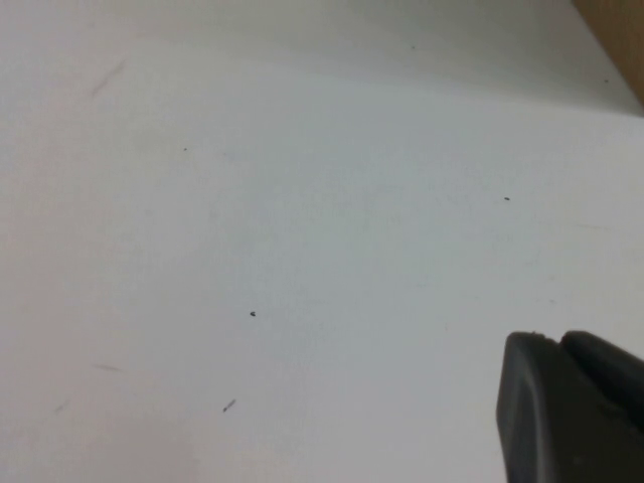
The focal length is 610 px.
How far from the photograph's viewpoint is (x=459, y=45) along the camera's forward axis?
0.402 meters

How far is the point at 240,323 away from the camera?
0.257 meters

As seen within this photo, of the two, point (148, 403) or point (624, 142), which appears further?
point (624, 142)

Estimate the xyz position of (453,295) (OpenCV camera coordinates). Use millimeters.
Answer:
(61, 20, 268)

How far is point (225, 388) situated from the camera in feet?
0.784

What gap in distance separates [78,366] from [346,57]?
252 mm

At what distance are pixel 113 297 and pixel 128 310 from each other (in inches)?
0.41

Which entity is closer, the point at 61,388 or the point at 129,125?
the point at 61,388

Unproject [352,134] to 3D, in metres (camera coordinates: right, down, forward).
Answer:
(0.021, -0.064, 0.340)

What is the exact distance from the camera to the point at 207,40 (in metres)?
0.405

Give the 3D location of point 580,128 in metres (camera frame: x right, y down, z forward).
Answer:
(0.149, -0.068, 0.346)

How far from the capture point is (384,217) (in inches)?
11.76

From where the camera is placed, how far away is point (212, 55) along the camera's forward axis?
0.395 meters

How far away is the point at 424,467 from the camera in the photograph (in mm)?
223

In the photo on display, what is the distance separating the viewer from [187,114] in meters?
0.354

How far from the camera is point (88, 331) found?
0.837ft

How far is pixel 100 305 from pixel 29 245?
0.054 meters

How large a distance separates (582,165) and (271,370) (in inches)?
7.93

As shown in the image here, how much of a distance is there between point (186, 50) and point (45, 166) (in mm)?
127

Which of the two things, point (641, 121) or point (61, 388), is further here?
point (641, 121)

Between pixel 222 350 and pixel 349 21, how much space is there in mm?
271
